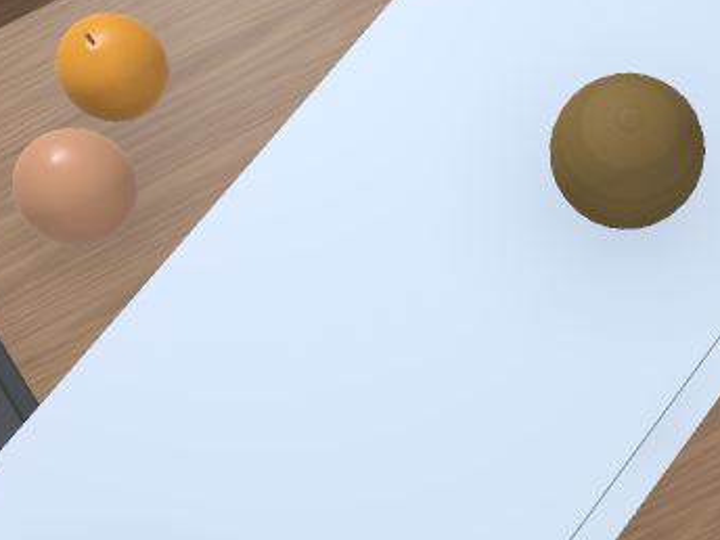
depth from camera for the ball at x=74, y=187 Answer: 26.2 inches, roughly.
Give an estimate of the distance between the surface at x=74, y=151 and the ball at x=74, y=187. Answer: 0.8 inches or so.
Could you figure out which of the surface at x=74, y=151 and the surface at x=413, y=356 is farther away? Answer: the surface at x=74, y=151
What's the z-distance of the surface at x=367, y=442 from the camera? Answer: It's about 13.5 inches away.
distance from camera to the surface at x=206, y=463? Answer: The depth is 13.8 inches.
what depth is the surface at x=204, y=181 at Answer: The surface at x=204, y=181 sits about 28.5 inches away.
